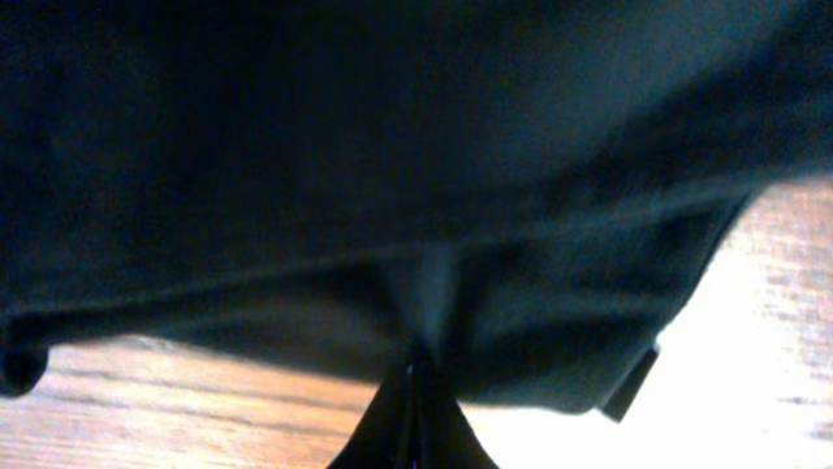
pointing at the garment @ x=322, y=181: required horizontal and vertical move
Left by 1.8 cm / up by 4.5 cm.
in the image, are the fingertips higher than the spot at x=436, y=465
Yes.
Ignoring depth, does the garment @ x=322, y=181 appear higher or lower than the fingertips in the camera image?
Higher.
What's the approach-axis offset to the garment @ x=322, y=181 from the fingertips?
1.1 cm.
